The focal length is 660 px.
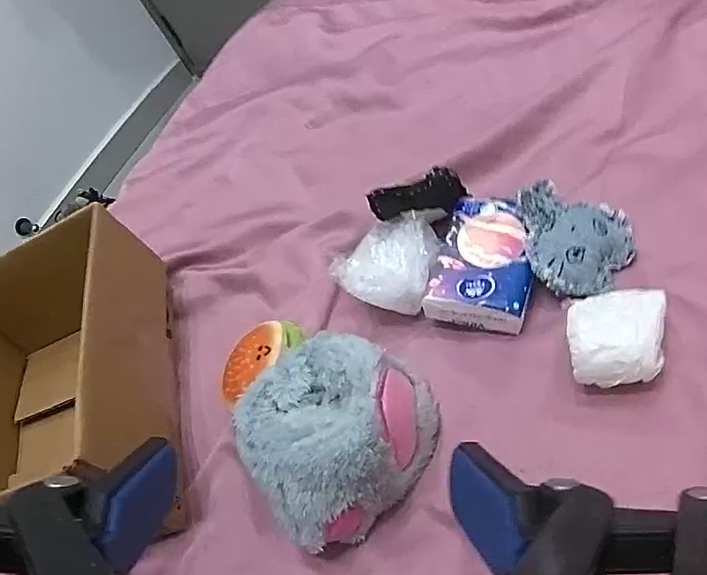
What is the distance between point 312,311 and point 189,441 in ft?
0.364

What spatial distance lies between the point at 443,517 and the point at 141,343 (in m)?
0.212

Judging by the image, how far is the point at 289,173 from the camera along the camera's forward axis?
0.507 m

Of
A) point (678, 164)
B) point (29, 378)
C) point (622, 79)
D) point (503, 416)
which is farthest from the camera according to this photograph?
point (29, 378)

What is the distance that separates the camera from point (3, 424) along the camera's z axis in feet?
1.450

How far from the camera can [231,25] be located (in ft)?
5.211

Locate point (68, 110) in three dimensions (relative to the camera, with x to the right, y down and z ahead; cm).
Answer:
(-71.4, -45.0, 151.4)

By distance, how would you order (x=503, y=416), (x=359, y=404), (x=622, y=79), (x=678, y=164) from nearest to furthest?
(x=359, y=404) < (x=503, y=416) < (x=678, y=164) < (x=622, y=79)

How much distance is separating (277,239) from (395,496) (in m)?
0.221

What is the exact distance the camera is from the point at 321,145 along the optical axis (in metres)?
0.512

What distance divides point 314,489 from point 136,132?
159.4cm

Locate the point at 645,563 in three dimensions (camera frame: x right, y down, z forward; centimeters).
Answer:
(4.3, 4.0, 8.3)

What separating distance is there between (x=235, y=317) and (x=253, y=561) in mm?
175

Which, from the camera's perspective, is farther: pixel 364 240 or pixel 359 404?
pixel 364 240

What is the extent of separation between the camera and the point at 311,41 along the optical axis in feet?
1.989

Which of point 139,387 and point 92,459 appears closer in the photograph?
point 92,459

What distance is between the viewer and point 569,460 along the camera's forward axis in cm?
27.9

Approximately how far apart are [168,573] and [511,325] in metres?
0.233

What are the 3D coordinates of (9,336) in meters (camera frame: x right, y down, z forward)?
(-0.281, 0.040, 0.487)

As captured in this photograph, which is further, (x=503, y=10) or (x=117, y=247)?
(x=503, y=10)

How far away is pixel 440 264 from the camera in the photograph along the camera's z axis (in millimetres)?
353

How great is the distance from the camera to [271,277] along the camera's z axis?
442mm

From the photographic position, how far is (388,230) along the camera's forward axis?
382 millimetres
